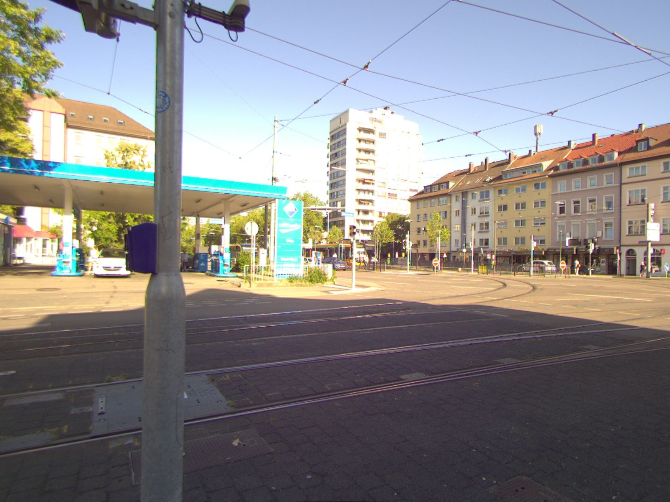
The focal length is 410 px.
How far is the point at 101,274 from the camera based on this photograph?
21317 millimetres

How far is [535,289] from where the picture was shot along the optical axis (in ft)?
56.5

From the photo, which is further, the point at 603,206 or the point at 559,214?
the point at 559,214

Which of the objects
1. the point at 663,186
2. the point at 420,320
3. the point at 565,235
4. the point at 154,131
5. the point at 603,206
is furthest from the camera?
the point at 565,235

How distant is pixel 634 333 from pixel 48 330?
410 inches

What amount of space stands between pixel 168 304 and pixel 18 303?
4.49 meters

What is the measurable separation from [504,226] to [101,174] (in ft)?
210

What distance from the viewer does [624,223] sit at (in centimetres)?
5348

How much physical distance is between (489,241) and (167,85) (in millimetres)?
76167

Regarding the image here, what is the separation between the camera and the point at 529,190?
6567 centimetres

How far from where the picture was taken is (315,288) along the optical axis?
1713cm

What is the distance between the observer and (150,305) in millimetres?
11541

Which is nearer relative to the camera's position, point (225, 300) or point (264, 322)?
point (264, 322)

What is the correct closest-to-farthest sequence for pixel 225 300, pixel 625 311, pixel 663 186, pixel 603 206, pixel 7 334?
1. pixel 7 334
2. pixel 625 311
3. pixel 225 300
4. pixel 663 186
5. pixel 603 206

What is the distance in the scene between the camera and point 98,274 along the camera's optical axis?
69.6 feet

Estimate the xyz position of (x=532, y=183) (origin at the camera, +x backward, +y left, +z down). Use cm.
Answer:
(-6667, -3236, -1054)

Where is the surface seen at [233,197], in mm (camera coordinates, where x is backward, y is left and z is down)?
(-26229, 6423, -3254)

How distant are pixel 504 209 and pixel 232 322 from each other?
69.4 metres

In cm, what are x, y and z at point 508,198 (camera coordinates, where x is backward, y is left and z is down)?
(-6911, -2933, -853)

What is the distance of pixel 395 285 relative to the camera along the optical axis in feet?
64.0

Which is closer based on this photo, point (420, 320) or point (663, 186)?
point (420, 320)

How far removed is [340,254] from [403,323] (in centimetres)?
4264

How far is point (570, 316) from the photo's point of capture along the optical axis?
9401mm
